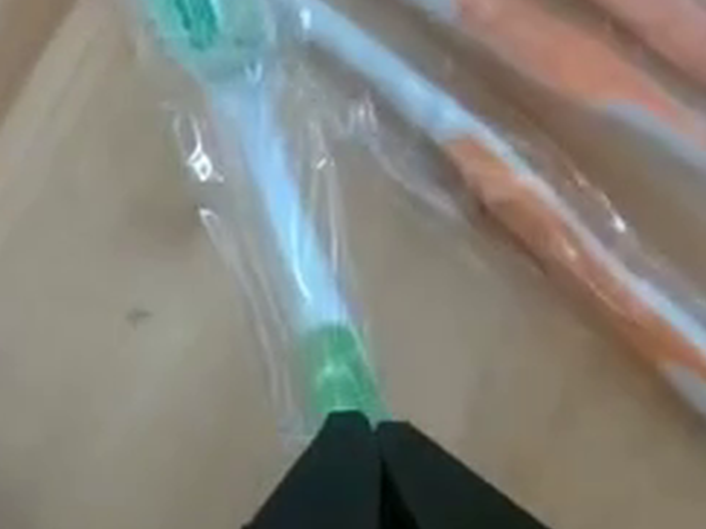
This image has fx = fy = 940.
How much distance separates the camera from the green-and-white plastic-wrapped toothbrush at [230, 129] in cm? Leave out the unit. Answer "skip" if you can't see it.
15.6
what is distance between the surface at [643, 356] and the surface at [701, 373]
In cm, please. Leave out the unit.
1.0
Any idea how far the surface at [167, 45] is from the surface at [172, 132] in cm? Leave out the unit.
1.6
